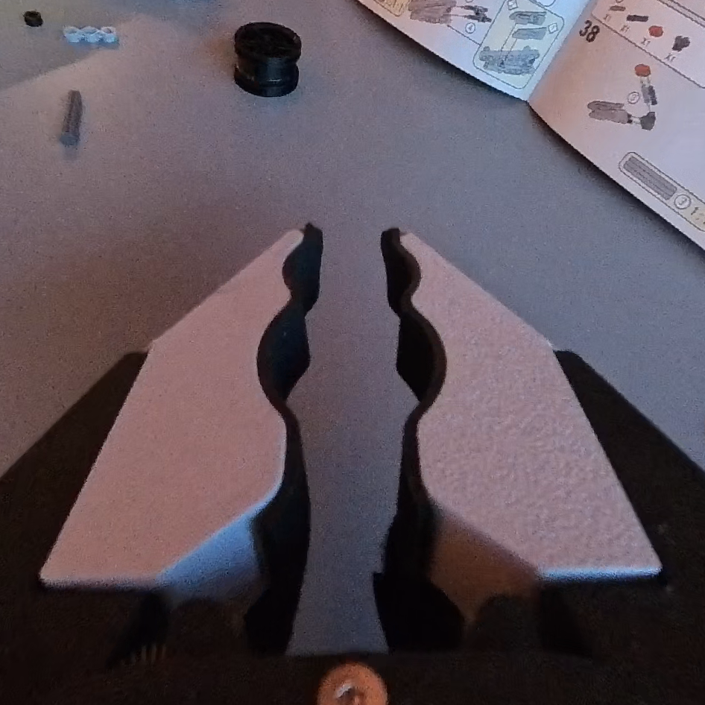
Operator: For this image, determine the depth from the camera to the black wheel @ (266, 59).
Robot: 251 mm
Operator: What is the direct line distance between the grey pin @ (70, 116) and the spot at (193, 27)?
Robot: 95 mm
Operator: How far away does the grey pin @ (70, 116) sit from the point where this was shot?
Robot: 233 mm
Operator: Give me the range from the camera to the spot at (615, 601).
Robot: 64 mm
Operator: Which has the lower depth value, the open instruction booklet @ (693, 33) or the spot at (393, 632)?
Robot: the spot at (393, 632)
